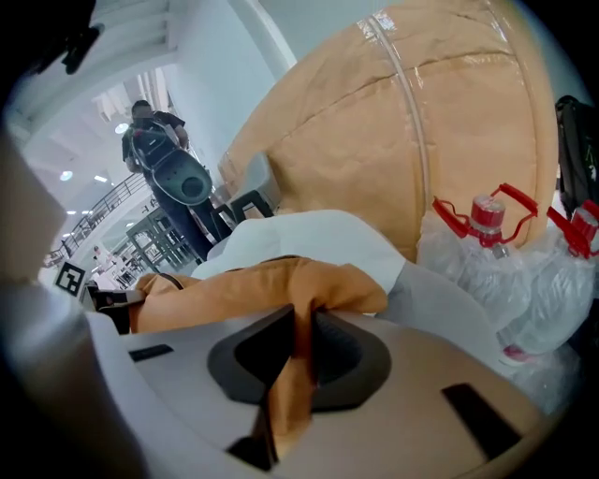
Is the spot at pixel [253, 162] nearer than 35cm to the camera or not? No
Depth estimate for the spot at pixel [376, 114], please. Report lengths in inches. About 11.6in.
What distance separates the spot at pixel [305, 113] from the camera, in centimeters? Close to 42.5cm.
